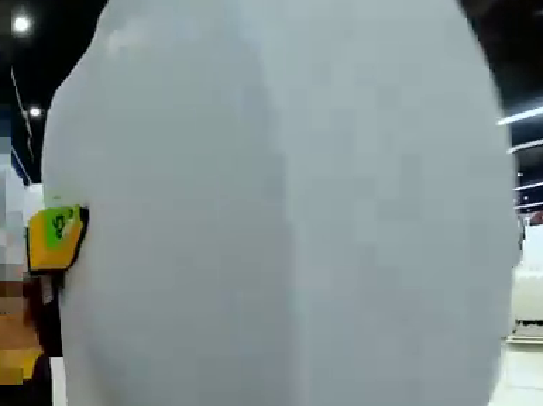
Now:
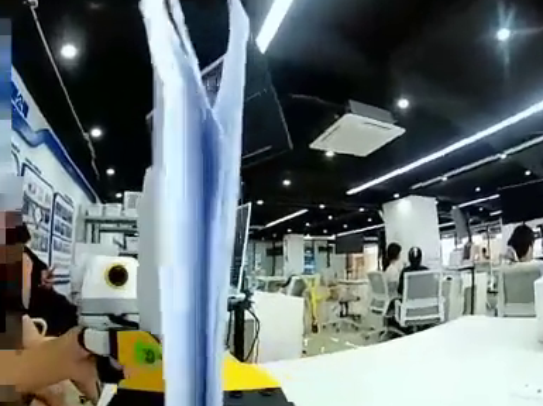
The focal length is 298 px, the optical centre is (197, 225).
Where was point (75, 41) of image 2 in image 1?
[30, 16]
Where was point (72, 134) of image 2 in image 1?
[11, 112]
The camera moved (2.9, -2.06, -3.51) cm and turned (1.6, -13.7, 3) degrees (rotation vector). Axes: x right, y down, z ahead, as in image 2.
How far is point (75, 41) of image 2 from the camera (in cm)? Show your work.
Match in image 1: (30, 16)
Lens distortion: too large to triangulate
Depth ≈ 222.1 cm
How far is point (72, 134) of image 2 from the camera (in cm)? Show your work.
Match in image 1: (11, 112)
Lens distortion: too large to triangulate
Depth ≈ 375.9 cm
